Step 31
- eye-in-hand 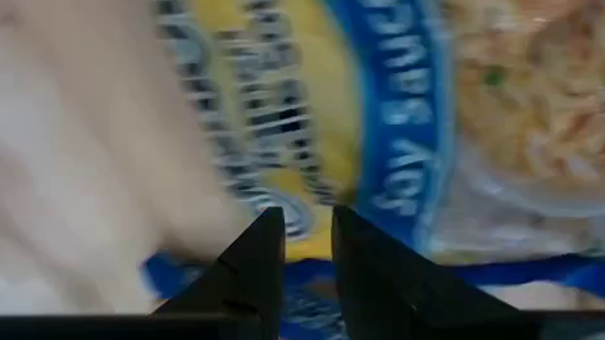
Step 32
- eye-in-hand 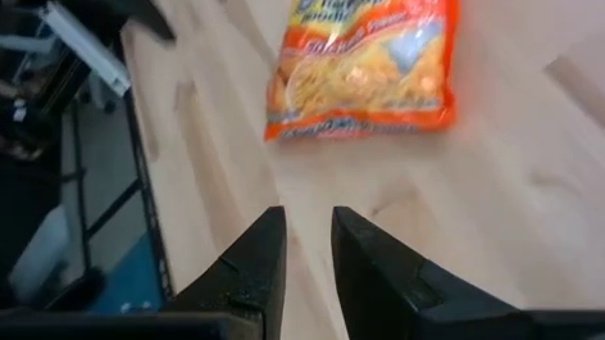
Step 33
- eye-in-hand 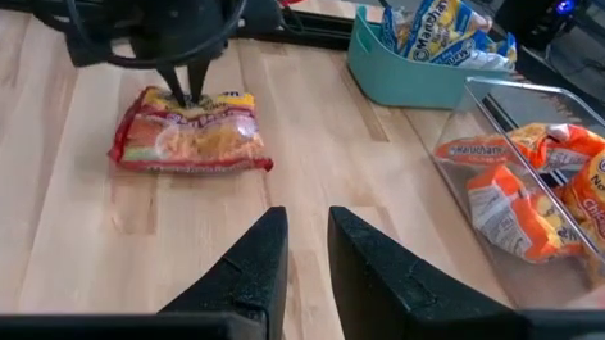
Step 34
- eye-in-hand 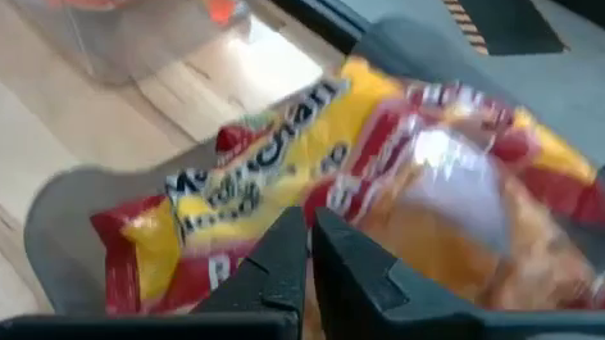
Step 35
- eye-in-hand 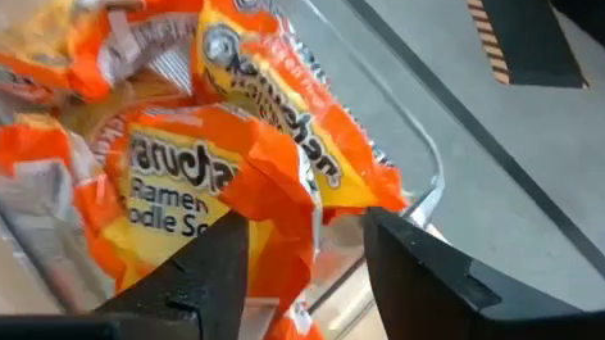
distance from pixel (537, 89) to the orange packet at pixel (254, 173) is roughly 195.3 centimeters
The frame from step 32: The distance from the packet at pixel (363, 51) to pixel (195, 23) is 25.6 centimeters.
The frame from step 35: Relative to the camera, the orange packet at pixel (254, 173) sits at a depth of 10.1 centimeters.
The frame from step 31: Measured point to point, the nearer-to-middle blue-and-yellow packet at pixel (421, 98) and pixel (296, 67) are 3.0 centimeters apart.
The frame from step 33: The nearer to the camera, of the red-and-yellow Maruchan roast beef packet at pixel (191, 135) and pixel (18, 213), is pixel (18, 213).
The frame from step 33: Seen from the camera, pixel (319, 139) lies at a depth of 46.9 centimeters.
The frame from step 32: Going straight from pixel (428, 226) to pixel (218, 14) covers 29.8 centimeters.
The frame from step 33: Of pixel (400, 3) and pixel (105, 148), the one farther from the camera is pixel (400, 3).
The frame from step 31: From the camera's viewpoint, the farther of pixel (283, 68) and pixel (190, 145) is pixel (190, 145).
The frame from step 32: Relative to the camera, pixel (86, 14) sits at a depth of 52.1 centimeters.
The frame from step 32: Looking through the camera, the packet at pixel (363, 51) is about 24.6 centimeters away.
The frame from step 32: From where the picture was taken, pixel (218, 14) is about 41.2 centimeters away.
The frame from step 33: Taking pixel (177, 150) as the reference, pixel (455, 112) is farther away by 11.0 centimeters.
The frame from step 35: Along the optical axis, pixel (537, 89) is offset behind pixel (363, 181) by 161.1 centimeters.
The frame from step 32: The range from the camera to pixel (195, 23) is 43.5 centimeters.
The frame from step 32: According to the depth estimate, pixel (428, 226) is 23.8 centimeters from the camera.
